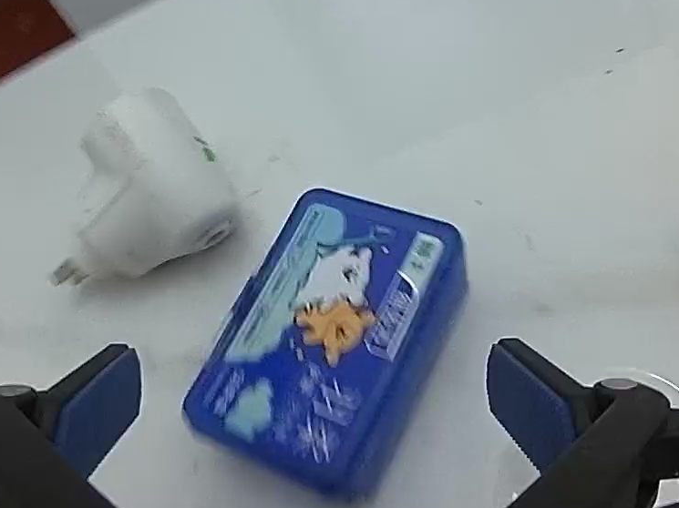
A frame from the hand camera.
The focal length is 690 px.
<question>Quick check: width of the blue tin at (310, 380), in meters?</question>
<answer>about 0.062 m</answer>
